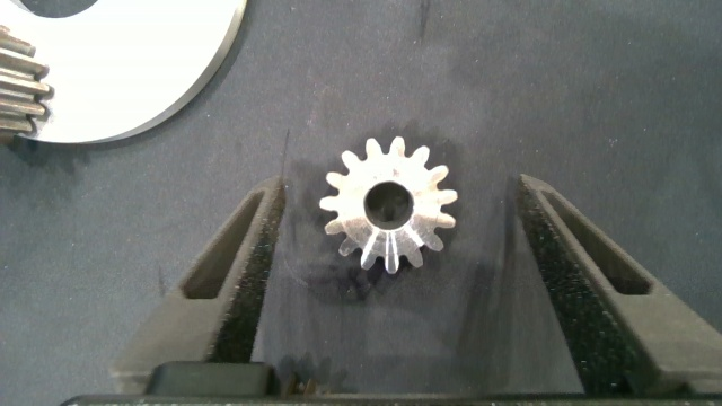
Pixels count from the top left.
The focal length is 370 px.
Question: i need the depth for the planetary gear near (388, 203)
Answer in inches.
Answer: 5.2 in

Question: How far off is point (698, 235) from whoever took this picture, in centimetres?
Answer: 13.1 cm

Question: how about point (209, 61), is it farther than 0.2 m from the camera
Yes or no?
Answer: No

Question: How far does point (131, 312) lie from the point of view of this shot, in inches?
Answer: 5.8 in

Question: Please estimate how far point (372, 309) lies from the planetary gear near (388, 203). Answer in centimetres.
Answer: 4.2 cm

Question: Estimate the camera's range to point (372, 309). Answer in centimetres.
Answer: 14.1 cm

